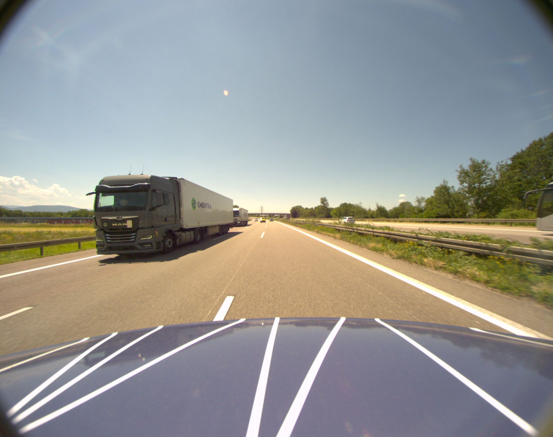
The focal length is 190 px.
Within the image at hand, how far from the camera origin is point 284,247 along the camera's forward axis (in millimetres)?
10781

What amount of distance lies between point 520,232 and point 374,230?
14.2 metres

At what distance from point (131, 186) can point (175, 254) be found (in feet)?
12.1

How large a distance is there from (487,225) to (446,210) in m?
9.70

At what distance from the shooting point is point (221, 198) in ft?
62.2

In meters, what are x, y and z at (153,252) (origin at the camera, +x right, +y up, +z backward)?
(-5.35, -1.35, -8.36)

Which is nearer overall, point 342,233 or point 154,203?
point 154,203

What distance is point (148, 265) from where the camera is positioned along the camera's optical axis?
24.7 ft

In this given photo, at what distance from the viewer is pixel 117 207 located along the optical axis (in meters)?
9.38

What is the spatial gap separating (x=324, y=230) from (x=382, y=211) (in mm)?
41670

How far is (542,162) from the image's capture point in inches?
1422

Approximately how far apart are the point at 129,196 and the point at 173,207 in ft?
6.40

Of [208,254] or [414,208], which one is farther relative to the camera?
[414,208]

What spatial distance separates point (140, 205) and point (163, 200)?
2519 millimetres

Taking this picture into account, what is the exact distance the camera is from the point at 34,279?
6.20 m

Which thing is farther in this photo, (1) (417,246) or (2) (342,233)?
(2) (342,233)

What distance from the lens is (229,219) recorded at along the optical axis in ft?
72.0

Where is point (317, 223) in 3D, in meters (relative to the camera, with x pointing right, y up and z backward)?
(4.87, -0.38, -23.42)

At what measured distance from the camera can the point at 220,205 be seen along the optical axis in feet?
60.5

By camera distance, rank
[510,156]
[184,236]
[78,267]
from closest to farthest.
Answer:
[78,267], [184,236], [510,156]

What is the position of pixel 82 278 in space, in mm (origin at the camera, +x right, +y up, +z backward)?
(-6167, -1817, -6142)

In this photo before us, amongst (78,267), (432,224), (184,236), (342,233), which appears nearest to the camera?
(78,267)

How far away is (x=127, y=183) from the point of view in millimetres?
8493
